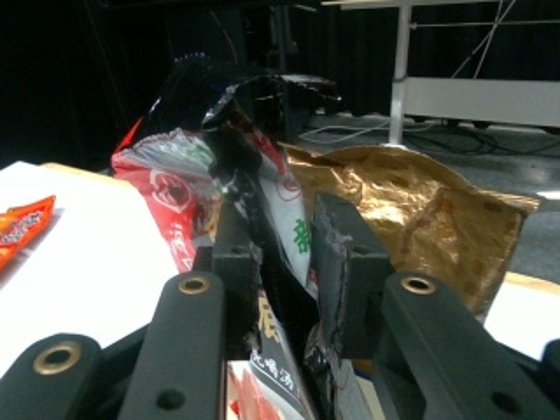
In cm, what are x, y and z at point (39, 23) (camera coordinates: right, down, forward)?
(-82.1, -63.7, 121.9)

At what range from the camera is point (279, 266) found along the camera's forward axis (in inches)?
3.74

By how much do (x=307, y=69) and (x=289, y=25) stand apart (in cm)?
71.6

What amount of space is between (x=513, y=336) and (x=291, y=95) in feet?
4.858

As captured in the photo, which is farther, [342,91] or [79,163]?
[342,91]

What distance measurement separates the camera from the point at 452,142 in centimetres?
186.7

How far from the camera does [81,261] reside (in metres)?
0.403

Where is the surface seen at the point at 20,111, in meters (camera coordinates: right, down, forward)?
(-0.907, -0.346, 1.243)

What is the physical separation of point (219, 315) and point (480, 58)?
1790 millimetres

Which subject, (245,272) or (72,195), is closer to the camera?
(245,272)

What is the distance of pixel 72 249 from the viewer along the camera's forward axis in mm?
422

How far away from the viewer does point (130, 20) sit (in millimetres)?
1320

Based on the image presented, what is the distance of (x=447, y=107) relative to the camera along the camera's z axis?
150.4 cm

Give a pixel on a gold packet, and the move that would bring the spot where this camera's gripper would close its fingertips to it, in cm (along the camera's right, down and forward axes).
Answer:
(420, 210), offset (5.7, -0.6, 4.5)

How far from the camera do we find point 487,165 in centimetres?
168.1

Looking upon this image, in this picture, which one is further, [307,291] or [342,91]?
[342,91]

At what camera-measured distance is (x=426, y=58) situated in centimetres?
163.5

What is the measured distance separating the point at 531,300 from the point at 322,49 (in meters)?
1.948
